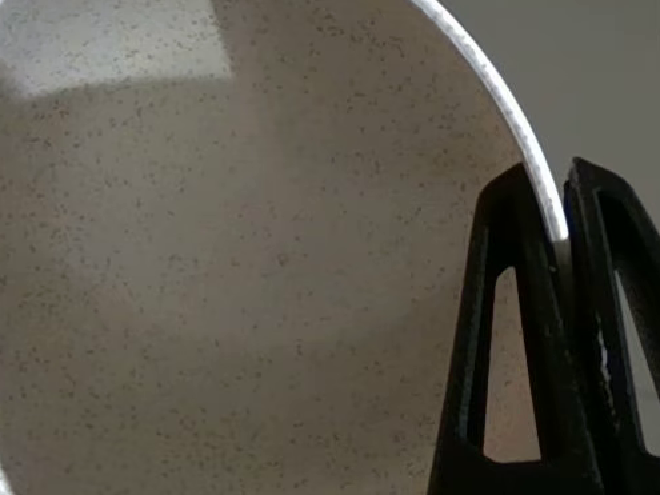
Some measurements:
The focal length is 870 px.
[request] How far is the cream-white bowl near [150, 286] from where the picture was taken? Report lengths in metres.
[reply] 0.192 m, roughly.
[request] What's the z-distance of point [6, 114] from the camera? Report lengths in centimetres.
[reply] 17.8 cm or so.
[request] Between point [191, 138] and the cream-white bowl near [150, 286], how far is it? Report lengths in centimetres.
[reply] Close to 3.4 cm.
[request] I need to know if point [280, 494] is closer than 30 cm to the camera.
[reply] yes
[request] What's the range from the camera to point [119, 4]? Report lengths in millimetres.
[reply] About 165 mm.
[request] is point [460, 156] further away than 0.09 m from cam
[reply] yes
